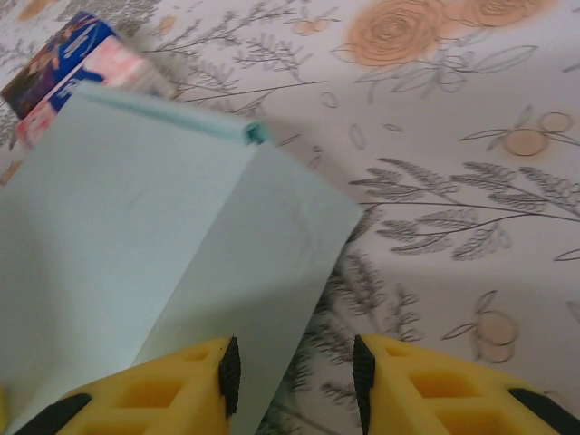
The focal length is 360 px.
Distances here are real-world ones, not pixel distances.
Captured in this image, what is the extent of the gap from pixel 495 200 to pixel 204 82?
0.494 ft

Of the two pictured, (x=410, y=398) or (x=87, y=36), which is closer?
(x=410, y=398)

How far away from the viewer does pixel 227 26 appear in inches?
7.96

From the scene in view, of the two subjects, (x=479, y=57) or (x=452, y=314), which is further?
(x=479, y=57)

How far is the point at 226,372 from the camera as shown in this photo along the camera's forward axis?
0.253 feet

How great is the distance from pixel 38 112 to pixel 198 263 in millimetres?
152

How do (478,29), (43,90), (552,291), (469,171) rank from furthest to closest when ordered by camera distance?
(43,90), (478,29), (469,171), (552,291)

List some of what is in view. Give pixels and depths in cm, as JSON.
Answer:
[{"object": "small colourful packet", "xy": [63, 63], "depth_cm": 19.7}]

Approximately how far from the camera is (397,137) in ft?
0.428

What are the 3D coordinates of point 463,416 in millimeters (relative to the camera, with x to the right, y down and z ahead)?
(28, 33, 57)

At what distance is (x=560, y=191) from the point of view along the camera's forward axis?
0.337ft

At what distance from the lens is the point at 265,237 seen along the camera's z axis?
10.2 centimetres

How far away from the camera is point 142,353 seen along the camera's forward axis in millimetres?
90

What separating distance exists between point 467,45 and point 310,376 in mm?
134

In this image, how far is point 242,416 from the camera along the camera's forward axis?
99 mm

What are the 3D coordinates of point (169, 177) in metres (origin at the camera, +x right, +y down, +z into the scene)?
(-0.039, -0.013, 0.111)

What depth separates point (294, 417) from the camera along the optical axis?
0.341ft

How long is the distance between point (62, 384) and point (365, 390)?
0.255ft
